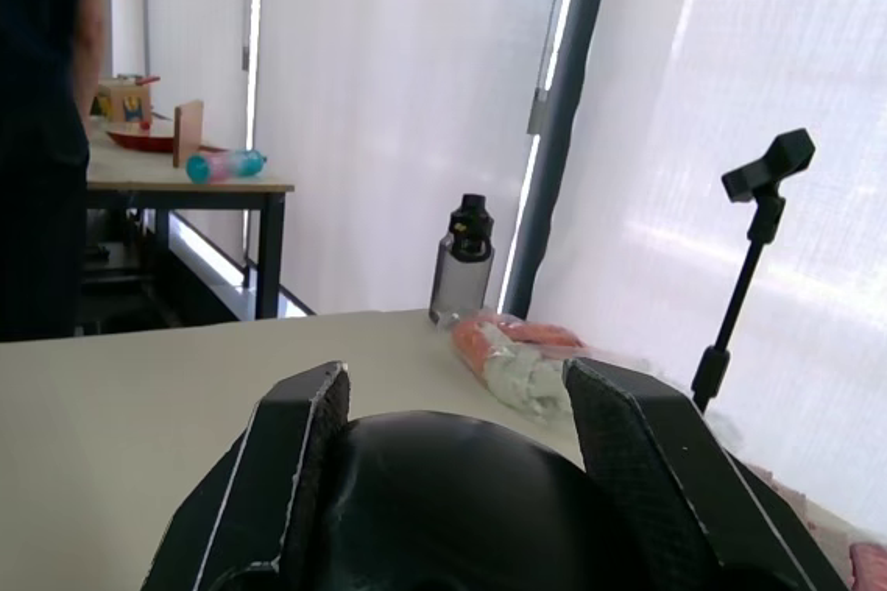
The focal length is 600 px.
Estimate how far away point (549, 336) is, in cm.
84.0
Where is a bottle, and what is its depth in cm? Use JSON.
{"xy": [465, 256], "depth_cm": 94.2}
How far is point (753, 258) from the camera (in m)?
0.585
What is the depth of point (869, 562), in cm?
54.1
